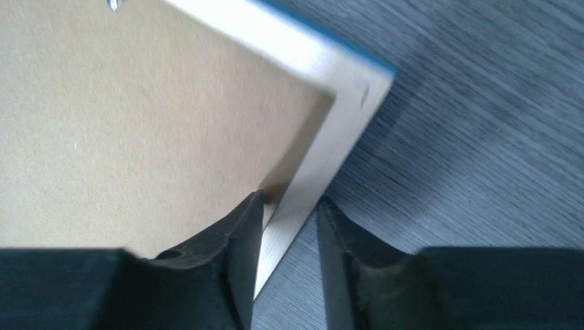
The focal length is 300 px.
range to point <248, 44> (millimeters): 127
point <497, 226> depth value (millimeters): 131
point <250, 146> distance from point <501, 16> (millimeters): 113
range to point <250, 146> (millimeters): 149
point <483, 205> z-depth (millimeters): 129
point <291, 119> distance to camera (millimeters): 136
